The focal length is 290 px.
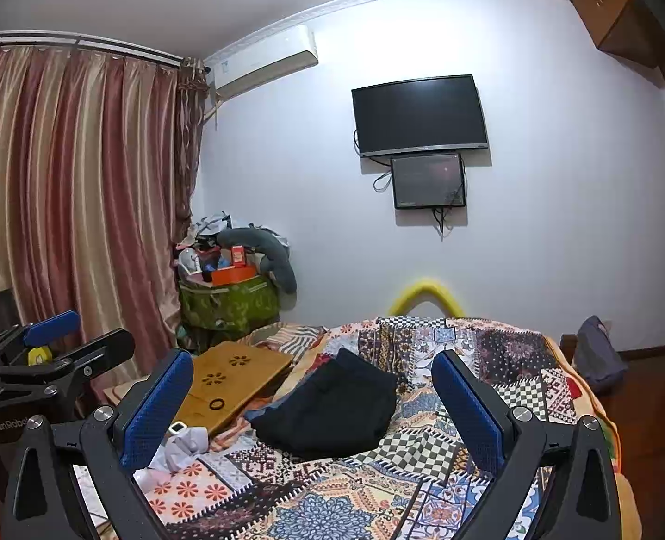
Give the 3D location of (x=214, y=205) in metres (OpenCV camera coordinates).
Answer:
(-0.913, -0.510, 2.062)

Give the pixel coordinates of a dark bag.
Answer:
[597, 356]

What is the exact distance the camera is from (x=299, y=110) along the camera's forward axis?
163.1 cm

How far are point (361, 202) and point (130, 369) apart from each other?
1688 mm

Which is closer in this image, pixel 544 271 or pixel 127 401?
pixel 127 401

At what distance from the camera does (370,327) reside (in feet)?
3.033

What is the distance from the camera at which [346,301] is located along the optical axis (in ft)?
5.919

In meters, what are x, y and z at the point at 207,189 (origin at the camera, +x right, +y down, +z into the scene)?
(-0.984, -0.647, 2.062)

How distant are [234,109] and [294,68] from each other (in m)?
0.568

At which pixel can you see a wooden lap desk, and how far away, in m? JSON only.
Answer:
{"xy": [236, 379], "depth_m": 0.809}

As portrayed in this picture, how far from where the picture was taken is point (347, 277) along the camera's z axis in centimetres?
176.6

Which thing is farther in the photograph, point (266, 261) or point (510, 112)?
point (266, 261)

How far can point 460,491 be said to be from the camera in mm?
316

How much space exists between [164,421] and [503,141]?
5.489 ft

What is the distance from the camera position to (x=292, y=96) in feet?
5.342

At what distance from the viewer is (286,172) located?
1768mm

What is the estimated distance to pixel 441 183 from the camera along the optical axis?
135.6 cm

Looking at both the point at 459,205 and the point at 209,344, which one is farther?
the point at 209,344

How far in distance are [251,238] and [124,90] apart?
1409 mm
